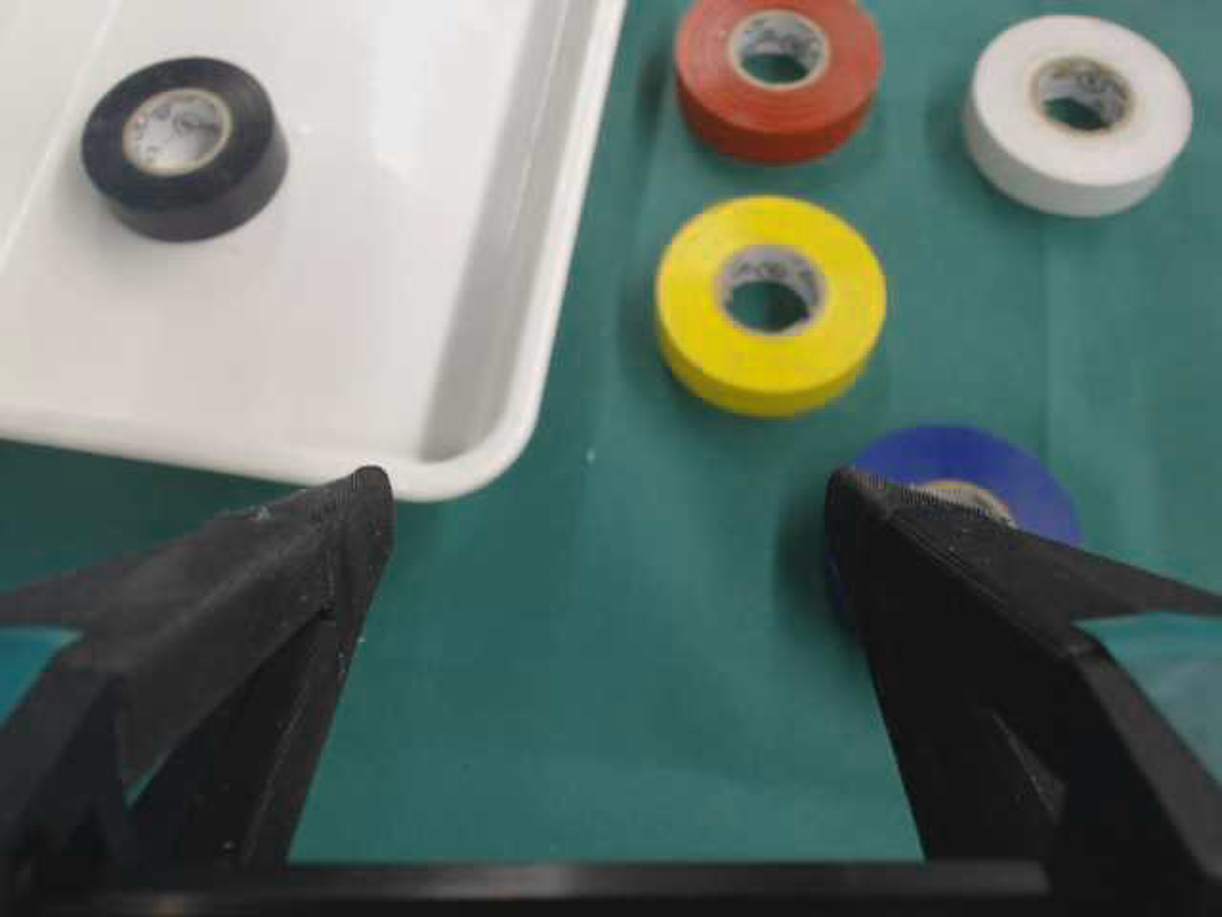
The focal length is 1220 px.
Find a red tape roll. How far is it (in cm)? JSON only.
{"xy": [753, 119], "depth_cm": 42.3}
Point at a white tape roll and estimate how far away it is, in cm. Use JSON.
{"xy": [1079, 109], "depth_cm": 44.3}
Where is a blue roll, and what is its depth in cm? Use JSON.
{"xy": [936, 459], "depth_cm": 36.9}
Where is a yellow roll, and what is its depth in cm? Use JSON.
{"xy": [749, 239], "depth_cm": 40.2}
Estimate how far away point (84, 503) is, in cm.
38.2
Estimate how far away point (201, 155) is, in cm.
42.5
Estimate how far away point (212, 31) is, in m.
0.459
